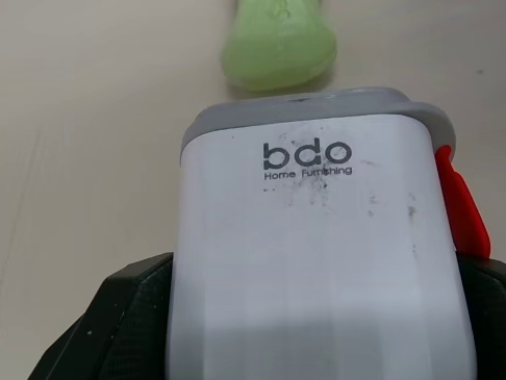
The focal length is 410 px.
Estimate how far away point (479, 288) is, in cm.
8.0
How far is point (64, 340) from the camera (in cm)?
6.4
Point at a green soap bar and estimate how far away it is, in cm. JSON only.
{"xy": [281, 42], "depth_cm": 17.5}
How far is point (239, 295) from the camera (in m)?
0.08
